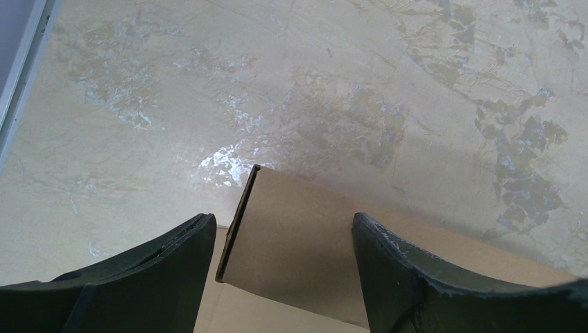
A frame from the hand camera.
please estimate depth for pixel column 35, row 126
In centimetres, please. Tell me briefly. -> 30.2 cm or so.
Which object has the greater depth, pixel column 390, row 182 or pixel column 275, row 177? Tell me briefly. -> Pixel column 390, row 182, it's more distant.
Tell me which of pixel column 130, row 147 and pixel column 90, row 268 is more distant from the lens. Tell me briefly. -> That's pixel column 130, row 147.
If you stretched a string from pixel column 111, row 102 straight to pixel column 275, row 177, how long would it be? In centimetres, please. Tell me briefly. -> I get 25.3 cm.
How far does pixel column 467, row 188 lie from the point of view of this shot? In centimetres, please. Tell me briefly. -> Around 35.5 cm.
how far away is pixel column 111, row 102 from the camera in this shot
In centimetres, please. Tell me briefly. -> 31.0 cm or so.
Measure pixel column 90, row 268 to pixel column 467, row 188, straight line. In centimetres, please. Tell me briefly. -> My estimate is 37.8 cm.
